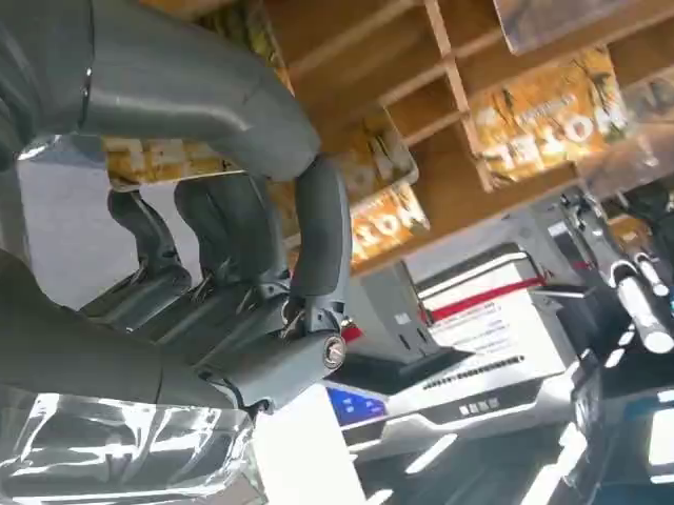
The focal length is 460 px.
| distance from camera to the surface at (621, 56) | 196 mm |
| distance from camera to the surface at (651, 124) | 202 mm |
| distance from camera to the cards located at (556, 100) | 187 mm |
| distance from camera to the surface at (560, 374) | 6243 mm |
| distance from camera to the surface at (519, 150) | 190 mm |
